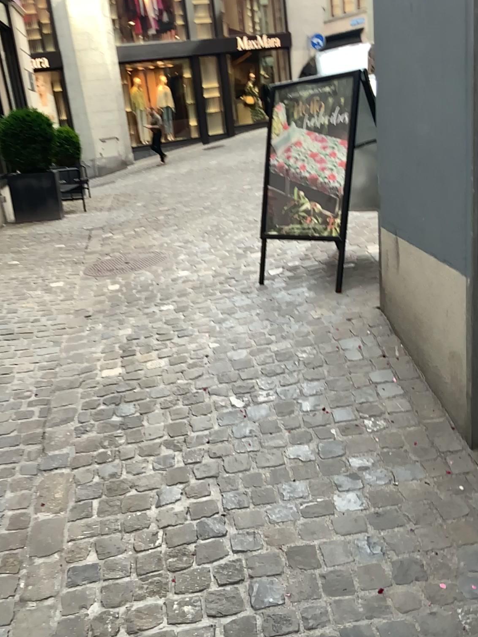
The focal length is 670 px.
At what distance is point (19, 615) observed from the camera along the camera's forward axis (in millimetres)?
1836

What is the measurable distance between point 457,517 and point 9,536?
140 cm

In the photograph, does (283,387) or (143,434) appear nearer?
(143,434)

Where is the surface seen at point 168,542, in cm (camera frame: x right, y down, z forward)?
(-22, 69, 204)

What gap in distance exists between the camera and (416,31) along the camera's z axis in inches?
93.0

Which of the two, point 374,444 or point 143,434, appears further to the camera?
point 143,434

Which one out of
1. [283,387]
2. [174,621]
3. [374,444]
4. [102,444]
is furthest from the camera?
[283,387]

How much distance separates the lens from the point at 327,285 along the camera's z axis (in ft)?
12.3

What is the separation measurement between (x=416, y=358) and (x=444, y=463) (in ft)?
2.20

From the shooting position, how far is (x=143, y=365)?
3.18 metres

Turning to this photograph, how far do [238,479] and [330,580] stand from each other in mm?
561

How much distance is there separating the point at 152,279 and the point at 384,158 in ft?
6.56

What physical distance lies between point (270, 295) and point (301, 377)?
99 centimetres

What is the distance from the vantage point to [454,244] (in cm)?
222

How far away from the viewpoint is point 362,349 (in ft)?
9.84

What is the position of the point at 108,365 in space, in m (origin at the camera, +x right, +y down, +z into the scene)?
(-0.63, 0.23, 3.24)

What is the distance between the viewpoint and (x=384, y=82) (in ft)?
9.04

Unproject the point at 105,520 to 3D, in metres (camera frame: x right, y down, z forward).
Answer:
(-0.44, 0.66, 2.18)

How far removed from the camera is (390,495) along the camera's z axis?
6.98 feet

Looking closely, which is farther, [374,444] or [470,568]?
[374,444]

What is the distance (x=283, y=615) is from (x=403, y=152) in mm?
1769

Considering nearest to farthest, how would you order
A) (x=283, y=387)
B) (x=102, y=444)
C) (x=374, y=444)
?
(x=374, y=444), (x=102, y=444), (x=283, y=387)

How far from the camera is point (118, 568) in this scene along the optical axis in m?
1.97
